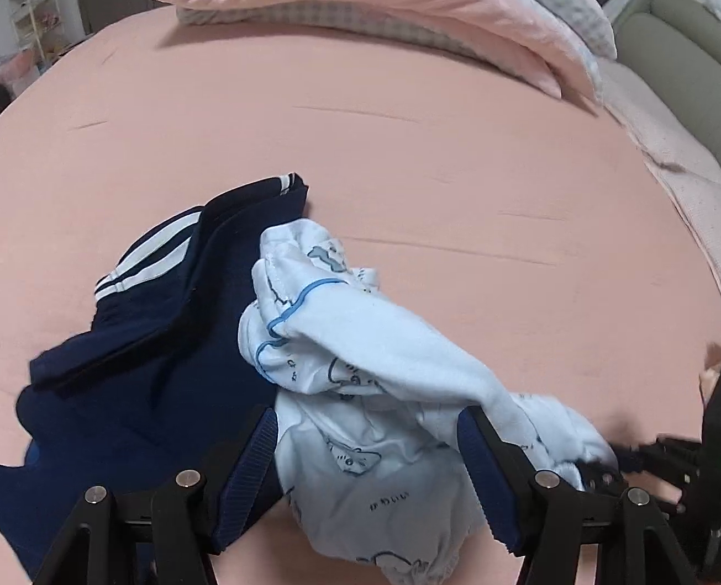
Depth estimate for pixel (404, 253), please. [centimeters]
25.8 cm.
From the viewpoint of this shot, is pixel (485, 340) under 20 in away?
Yes.
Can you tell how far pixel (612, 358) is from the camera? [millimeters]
238 mm.
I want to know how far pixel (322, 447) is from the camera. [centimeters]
13.4 cm.
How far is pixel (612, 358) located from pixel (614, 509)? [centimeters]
24.4 cm.
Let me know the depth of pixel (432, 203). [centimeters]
29.0 cm.
